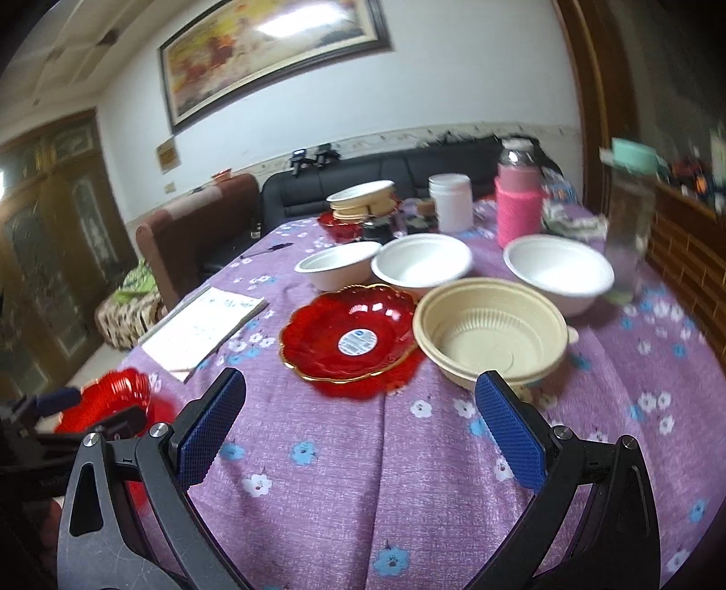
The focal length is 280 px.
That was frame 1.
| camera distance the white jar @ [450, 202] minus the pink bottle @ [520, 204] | 5.5 in. |
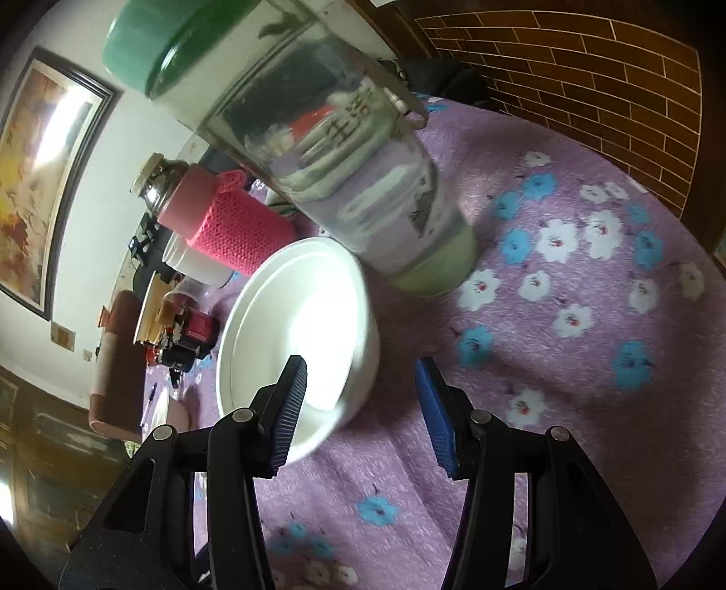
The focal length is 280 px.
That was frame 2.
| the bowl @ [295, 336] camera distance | 8.7 in. |
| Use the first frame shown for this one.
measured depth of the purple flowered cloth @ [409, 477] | 6.8 in. |
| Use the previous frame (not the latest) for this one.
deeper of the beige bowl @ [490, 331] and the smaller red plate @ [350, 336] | The smaller red plate. |
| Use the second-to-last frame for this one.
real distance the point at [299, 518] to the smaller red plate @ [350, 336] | 8.6 in. |
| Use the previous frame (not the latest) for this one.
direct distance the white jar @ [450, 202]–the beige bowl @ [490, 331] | 12.2 in. |
